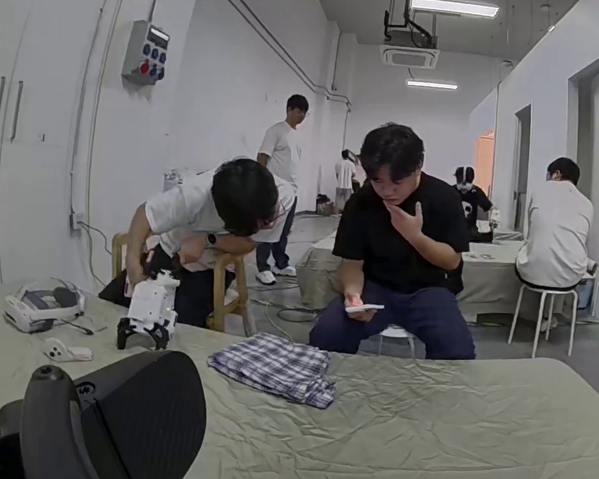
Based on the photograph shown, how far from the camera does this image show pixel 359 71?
8.859 m

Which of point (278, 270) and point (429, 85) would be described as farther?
point (429, 85)

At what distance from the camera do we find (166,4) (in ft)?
7.341

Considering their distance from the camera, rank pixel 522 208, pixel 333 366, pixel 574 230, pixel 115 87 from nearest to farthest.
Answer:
pixel 333 366
pixel 574 230
pixel 115 87
pixel 522 208

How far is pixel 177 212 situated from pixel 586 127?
383.7 cm

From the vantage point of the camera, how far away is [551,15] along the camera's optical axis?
226.73 inches

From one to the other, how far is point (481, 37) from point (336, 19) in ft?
13.173

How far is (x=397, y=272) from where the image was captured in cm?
132.5

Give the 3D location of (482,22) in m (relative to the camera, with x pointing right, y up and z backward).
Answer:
(4.126, 5.116, -6.737)

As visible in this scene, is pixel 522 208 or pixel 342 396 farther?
pixel 522 208

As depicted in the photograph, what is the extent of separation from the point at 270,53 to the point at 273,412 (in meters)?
6.212

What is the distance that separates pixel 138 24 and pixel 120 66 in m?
0.299

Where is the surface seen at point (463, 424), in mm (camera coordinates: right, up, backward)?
(322, -420, -689)

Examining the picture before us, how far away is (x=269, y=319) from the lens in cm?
257.6

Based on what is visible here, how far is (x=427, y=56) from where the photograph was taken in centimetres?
551.6

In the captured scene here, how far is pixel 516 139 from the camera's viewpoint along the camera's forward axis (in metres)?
4.756

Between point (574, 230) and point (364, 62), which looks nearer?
point (574, 230)

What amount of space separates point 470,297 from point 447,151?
6.944 m

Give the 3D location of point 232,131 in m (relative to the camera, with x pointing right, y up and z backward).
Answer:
(-1.023, 1.508, -5.169)

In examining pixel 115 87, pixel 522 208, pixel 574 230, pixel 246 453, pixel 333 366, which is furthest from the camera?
pixel 522 208

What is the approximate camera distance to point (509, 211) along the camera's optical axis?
5.020 meters

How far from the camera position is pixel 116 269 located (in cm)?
151.1

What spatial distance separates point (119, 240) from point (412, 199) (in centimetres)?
122.8
